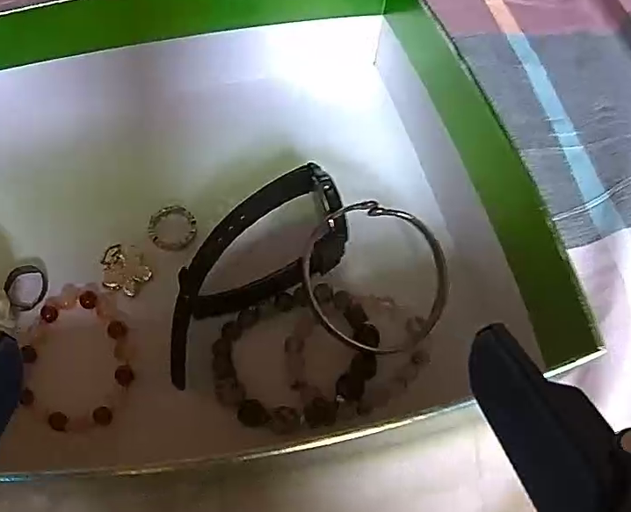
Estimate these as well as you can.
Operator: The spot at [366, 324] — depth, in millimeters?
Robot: 220mm
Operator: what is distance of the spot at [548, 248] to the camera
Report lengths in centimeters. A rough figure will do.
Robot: 17cm
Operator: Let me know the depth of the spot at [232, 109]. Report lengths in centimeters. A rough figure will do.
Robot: 27cm
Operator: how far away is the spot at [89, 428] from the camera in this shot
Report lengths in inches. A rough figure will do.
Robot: 8in
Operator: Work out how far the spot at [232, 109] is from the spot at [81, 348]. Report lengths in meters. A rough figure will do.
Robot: 0.14m
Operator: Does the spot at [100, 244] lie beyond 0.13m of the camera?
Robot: yes
